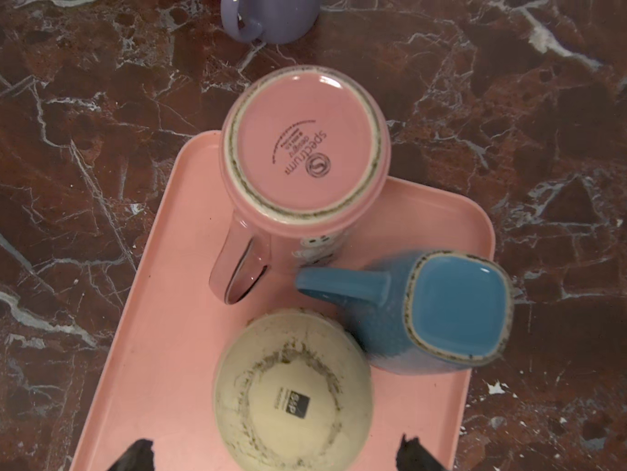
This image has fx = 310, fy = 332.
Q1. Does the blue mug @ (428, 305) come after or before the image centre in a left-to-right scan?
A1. after

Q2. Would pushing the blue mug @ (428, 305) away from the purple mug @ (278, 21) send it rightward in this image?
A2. yes

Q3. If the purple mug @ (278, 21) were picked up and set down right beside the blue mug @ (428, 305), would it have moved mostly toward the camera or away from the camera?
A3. toward the camera

